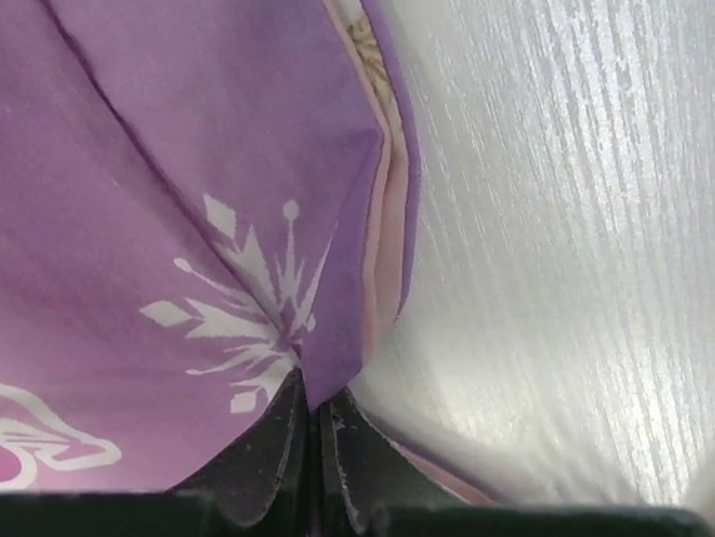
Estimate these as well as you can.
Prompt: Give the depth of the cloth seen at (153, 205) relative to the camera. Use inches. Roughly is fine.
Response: Approximately 5 in.

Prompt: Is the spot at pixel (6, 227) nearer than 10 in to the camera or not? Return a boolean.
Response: true

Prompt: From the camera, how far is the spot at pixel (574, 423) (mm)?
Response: Looks like 155 mm.

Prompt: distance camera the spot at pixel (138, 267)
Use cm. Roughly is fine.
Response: Close to 13 cm.

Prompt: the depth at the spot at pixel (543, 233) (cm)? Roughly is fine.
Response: I'd say 13 cm.

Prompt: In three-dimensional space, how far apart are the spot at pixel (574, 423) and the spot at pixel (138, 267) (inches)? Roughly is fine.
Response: roughly 5 in

